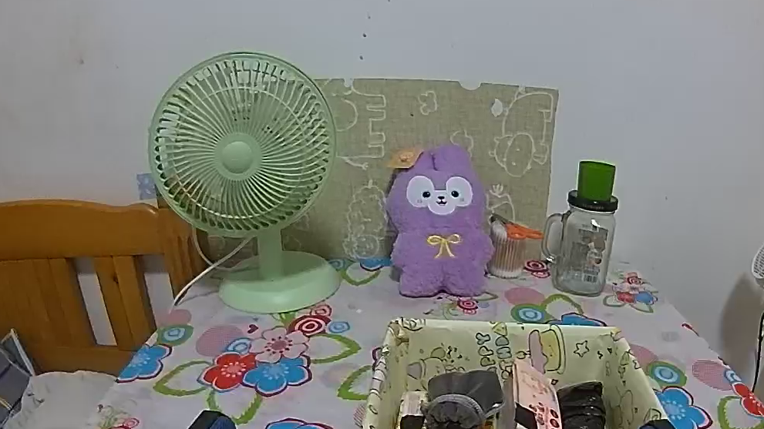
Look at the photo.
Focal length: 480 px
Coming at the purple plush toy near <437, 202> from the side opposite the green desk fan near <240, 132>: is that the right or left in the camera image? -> right
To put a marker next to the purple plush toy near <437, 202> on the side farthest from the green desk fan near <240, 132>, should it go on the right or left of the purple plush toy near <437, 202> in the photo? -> right
